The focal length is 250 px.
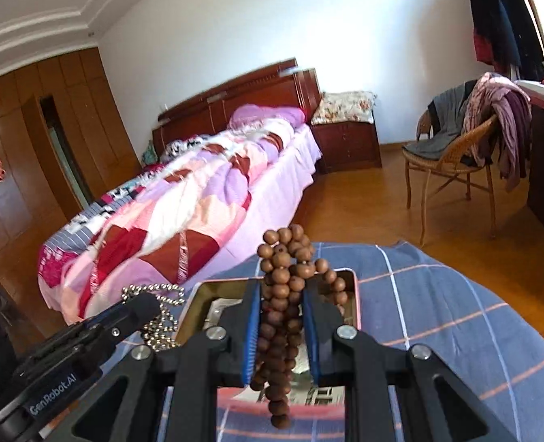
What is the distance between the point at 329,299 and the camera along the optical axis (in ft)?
0.434

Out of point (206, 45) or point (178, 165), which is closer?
point (178, 165)

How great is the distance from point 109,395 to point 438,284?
0.300 meters

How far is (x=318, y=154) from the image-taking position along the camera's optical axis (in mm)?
1984

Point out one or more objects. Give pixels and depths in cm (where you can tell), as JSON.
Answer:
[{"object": "brown wooden bead string", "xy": [283, 311]}, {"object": "blue checked cloth", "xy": [447, 332], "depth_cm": 18.2}, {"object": "tin", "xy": [356, 303]}]

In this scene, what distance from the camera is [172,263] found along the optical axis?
0.619 metres

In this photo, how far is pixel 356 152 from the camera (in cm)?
192.9

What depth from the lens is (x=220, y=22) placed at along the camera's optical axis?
1916 millimetres

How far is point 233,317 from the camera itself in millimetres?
90

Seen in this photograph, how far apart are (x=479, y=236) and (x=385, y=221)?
0.578 meters

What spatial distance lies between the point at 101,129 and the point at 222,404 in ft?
12.024

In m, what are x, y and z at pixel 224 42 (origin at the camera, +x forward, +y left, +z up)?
(2.034, 0.500, 1.831)

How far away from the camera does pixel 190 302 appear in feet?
0.937

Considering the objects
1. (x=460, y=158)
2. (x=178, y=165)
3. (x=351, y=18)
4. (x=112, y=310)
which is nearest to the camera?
(x=112, y=310)

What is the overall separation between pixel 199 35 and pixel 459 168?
8.819ft

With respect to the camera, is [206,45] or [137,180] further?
[206,45]

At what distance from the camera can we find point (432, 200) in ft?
4.304

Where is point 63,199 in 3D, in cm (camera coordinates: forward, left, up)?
(209.2, 238.7, 25.5)
